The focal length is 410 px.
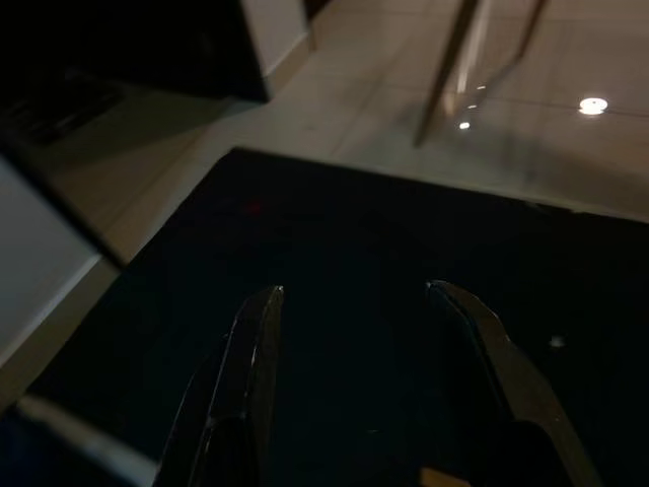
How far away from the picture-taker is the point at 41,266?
0.908 m

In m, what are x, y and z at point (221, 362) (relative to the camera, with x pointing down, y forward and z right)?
(0.024, 0.079, -0.020)

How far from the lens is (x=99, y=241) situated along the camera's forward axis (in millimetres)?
996

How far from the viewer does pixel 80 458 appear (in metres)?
0.816

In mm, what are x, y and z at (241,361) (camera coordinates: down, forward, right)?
(23, 77, -15)

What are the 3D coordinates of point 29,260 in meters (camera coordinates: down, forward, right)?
(0.045, 0.885, -0.633)

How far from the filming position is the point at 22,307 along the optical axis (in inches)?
35.49

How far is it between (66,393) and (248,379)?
102.8 centimetres

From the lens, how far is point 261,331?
85mm

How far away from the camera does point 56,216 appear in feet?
2.961

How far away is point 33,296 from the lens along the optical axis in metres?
0.915

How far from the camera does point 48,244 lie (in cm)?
90.6

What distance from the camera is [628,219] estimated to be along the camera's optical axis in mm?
963

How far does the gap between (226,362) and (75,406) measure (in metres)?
1.002
